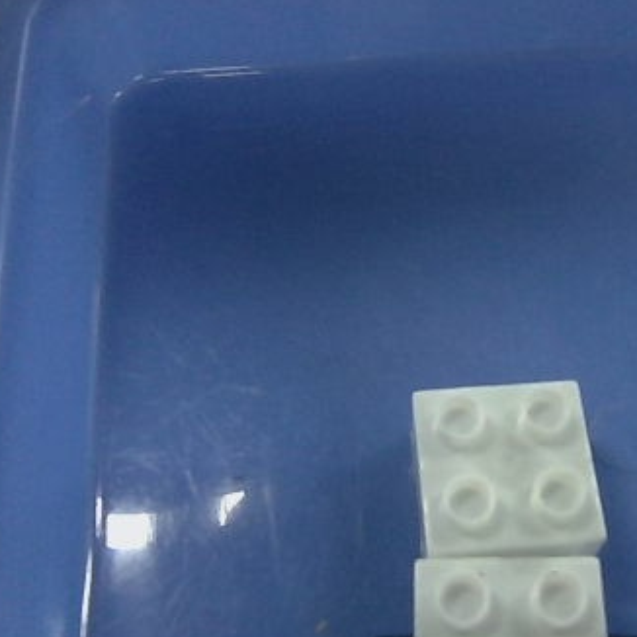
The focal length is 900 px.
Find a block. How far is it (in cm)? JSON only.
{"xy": [507, 475], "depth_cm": 16.2}
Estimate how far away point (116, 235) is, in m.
0.211
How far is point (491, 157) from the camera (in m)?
0.227
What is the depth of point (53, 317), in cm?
19.1
